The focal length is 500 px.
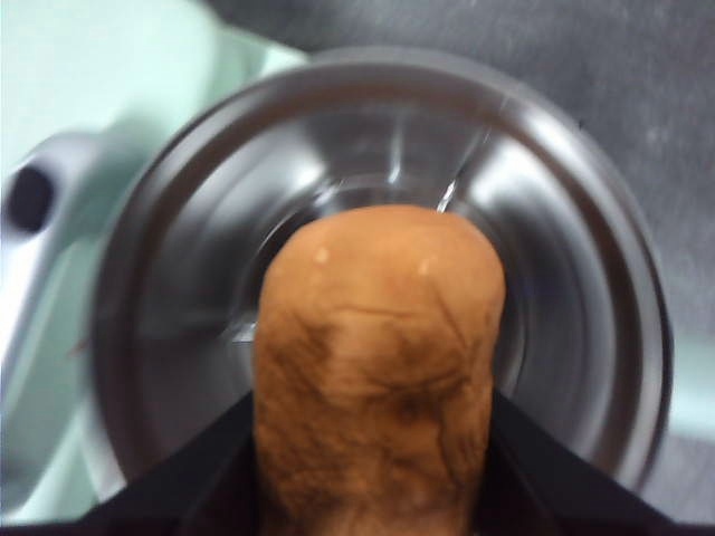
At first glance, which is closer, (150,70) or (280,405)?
(280,405)

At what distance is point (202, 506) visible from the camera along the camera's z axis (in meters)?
0.07

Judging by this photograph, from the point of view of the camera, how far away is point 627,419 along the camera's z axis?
0.13 metres

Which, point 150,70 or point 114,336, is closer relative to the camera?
point 114,336

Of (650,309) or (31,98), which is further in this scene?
(31,98)

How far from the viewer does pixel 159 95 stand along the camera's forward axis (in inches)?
7.24

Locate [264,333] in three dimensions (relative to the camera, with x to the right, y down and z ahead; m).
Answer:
(-0.019, 0.013, 0.095)

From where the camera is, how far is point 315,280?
93 millimetres

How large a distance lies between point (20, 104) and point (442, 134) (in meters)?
0.16

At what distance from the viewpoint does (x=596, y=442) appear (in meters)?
0.14

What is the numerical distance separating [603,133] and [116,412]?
25.5 cm

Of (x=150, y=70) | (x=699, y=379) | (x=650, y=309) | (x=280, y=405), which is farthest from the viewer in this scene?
(x=699, y=379)

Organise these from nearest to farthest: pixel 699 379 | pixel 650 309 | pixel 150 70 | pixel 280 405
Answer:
pixel 280 405, pixel 650 309, pixel 150 70, pixel 699 379

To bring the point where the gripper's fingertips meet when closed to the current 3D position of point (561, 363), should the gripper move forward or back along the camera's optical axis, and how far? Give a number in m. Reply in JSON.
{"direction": "forward", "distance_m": 0.022}

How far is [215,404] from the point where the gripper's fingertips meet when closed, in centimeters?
5.8

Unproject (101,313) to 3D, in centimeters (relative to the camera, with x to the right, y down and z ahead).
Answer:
(-7.5, 1.3, 14.3)

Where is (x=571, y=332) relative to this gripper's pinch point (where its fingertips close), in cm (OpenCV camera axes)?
(5.7, -1.1, 1.9)

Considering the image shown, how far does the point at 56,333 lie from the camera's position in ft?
0.58

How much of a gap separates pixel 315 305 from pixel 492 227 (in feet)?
0.24

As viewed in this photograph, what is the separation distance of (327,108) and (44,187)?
90 millimetres

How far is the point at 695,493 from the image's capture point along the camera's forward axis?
0.26m

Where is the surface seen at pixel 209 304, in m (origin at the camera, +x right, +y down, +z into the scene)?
(-0.050, 0.012, 0.160)

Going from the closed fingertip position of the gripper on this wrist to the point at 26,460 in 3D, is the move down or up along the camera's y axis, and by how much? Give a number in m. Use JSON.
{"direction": "down", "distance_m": 0.041}

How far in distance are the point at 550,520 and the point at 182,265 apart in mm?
119

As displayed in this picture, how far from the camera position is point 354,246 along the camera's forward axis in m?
0.10

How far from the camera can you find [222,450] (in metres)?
0.09

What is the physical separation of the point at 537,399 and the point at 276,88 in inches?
4.50
